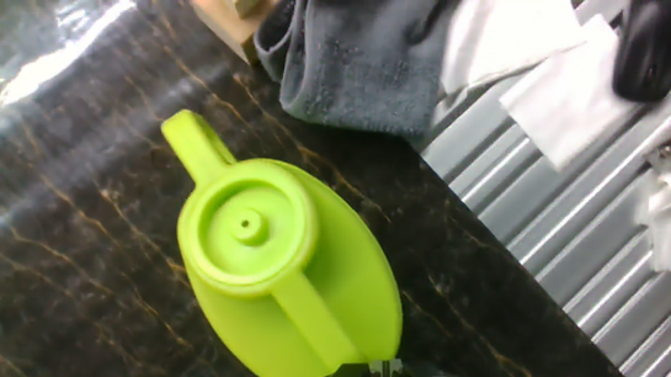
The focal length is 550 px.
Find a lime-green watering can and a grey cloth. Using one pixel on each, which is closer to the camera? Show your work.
Lime-green watering can: pixel (289, 272), depth ≈ 31.2 cm
Grey cloth: pixel (350, 51), depth ≈ 44.7 cm
Depths: 31.2 < 44.7
Answer: lime-green watering can
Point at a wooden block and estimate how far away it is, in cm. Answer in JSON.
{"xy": [233, 28], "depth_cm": 42.3}
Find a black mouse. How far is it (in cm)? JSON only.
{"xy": [654, 38], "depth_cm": 50.1}
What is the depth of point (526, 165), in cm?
51.6
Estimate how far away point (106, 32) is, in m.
0.467
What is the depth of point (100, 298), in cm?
46.2
